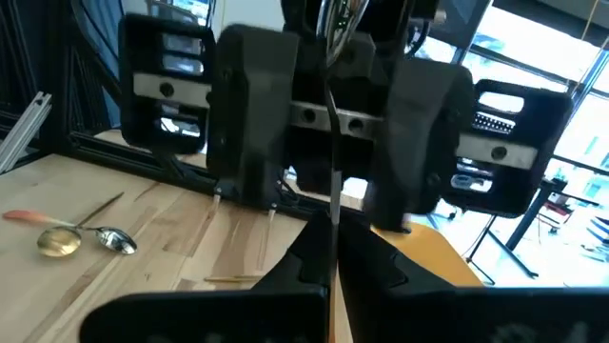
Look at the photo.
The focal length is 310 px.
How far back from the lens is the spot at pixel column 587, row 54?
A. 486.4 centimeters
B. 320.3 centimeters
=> B
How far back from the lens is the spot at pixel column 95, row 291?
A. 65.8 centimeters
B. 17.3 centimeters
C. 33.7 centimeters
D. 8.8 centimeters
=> C
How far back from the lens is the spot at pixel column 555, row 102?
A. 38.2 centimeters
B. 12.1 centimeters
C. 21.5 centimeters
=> B
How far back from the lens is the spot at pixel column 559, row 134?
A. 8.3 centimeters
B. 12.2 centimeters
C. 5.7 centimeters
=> B
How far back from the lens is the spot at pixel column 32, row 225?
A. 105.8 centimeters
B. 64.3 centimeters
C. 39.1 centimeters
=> C
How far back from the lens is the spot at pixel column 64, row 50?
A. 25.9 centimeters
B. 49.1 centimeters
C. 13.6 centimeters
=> B
